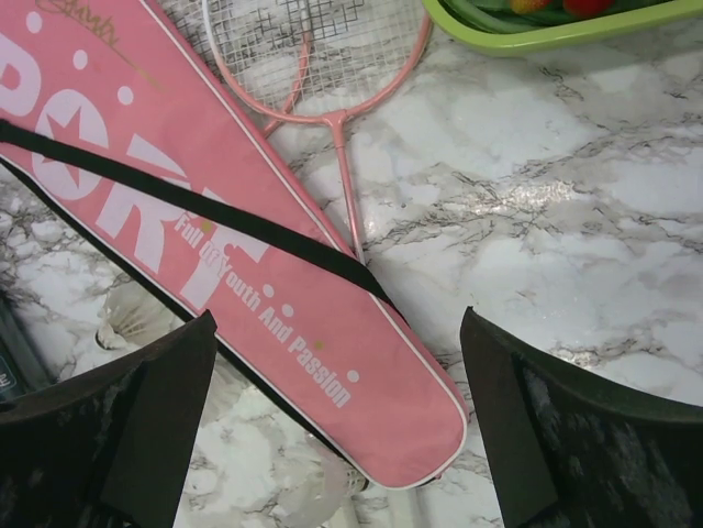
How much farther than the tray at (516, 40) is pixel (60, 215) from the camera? 13.0 cm.
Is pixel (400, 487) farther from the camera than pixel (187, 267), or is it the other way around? Pixel (187, 267).
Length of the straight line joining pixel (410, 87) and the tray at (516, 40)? 9.2 cm.
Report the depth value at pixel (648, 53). 31.8 cm.
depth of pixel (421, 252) 36.7 cm.
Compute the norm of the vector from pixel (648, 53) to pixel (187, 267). 41.7 cm.
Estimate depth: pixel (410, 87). 35.8 cm.
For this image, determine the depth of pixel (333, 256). 34.9 cm.
